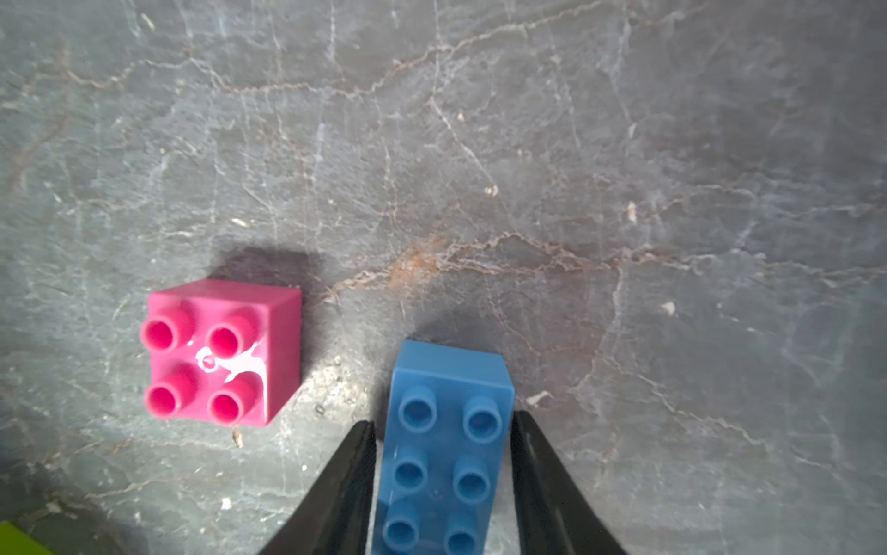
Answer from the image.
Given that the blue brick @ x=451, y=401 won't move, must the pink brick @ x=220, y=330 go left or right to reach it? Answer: Right.
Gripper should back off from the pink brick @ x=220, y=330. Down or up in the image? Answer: Down.
